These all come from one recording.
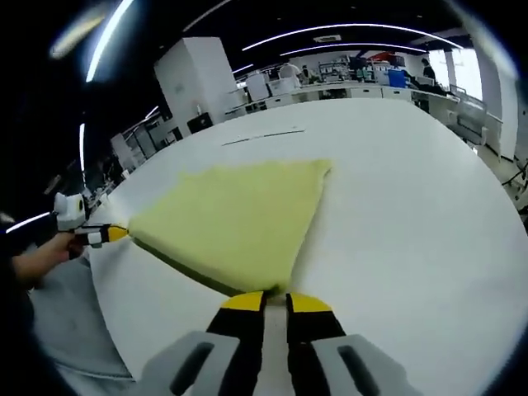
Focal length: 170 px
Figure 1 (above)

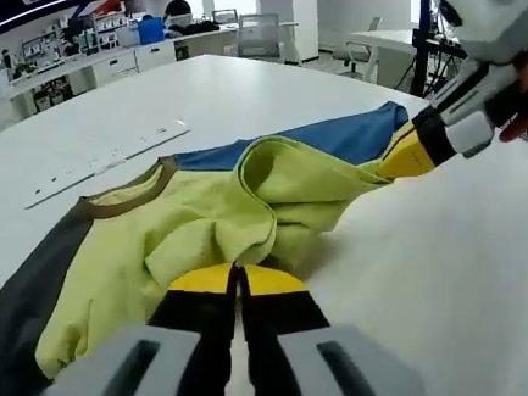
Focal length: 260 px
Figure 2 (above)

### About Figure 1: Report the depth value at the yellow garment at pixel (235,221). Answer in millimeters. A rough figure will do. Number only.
207

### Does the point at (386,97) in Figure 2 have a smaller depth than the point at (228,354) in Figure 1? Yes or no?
no

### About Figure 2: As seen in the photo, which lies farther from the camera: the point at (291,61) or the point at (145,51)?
point at (291,61)

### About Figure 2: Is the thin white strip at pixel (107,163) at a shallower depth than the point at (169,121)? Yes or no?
yes

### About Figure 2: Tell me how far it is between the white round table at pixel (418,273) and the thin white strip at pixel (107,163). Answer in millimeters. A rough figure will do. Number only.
396

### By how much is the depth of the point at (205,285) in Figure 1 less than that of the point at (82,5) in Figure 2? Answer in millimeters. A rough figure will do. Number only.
3596

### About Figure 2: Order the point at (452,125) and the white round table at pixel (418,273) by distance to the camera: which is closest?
point at (452,125)

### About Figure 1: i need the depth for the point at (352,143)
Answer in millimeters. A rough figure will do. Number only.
295

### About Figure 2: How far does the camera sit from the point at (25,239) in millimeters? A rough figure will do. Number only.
203

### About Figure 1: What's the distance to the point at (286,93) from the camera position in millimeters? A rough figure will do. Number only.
1946

